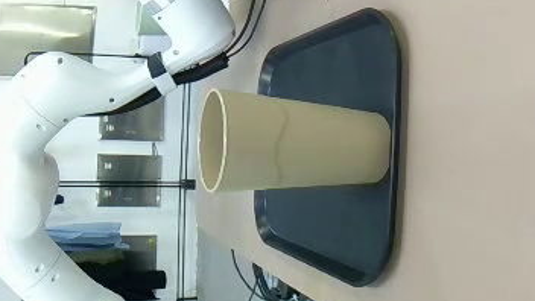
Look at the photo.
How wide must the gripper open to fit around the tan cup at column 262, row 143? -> About 7.0 centimetres.
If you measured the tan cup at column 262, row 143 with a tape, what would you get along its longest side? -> About 16.9 centimetres.
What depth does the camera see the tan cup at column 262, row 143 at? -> About 42.7 centimetres.
